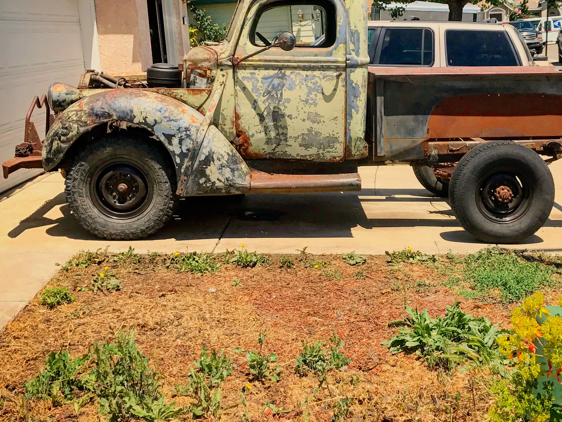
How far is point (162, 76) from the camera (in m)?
6.262
